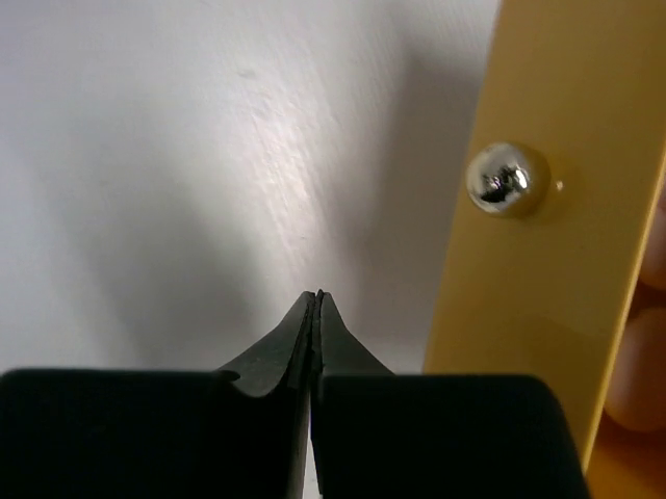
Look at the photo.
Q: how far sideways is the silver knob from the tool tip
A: 0.056 m right.
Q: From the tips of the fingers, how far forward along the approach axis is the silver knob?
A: About 0.010 m.
